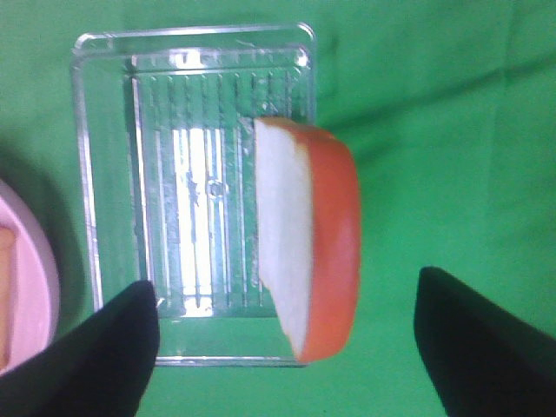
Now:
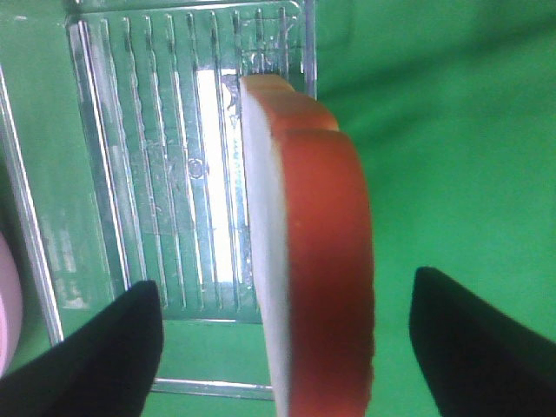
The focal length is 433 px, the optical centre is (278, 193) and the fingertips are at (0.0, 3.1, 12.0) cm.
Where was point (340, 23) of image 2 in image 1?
[328, 83]
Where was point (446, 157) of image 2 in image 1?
[407, 177]
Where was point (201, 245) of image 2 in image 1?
[216, 251]
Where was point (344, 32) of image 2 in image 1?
[330, 89]
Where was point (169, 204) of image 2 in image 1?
[192, 218]
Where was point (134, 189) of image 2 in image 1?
[164, 206]
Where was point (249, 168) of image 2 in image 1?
[262, 183]
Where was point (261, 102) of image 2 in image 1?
[282, 127]
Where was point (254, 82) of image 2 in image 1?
[268, 119]
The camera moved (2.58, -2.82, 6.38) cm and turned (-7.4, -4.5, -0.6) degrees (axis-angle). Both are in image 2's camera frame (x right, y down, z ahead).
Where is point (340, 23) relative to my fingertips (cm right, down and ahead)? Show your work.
Same point in image 1: (328, 83)
Lens distortion: small
With the camera's turn undone = (328, 83) rotated by (7.4, 4.5, 0.6) degrees = (367, 20)
Disparity in x = 367 − 340 = 27 px
Pixels from centre = 367 − 278 = 89 px
Depth = (focal length × move right − pixels from centre × move ahead) / disparity = (433 × 2.58 − 89 × 6.38) / 27 = (1117.14 − 567.82) / 27 = 549.32 / 27 = 20.3 cm
Right of the camera = (x − centre x) × depth / focal length = (340 − 278) × 20.3 / 433 = 2.9 cm
Down from the camera = (y − centre y) × depth / focal length = (23 − 193) × 20.3 / 433 = -8.0 cm
From the fingertips = (right, down, depth) − fingertips = (2.9, -8.0, 20.3) − (0.0, 3.1, 12.0) = (2.9, -11.1, 8.3) cm
If I closed now, would that point be between the fingertips? no
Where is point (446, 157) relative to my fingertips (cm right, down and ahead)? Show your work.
Same point in image 1: (407, 177)
Lens distortion: small
With the camera's turn undone = (407, 177) rotated by (7.4, 4.5, 0.6) degrees = (448, 121)
Disparity in y = 121 − 157 = -36 px
Pixels from centre = 121 − 193 = -72 px
Depth = (focal length × move down − pixels from centre × move ahead) / disparity = (433 × (-2.82) − (-72) × 6.38) / (-36) = (-1221.06 − (-459.36)) / (-36) = -761.7 / (-36) = 21.2 cm
Right of the camera = (x − centre x) × depth / focal length = (446 − 278) × 21.2 / 433 = 8.2 cm
Down from the camera = (y − centre y) × depth / focal length = (157 − 193) × 21.2 / 433 = -1.8 cm
From the fingertips = (right, down, depth) − fingertips = (8.2, -1.8, 21.2) − (0.0, 3.1, 12.0) = (8.2, -4.9, 9.2) cm
If I closed now, would that point be between the fingertips? no
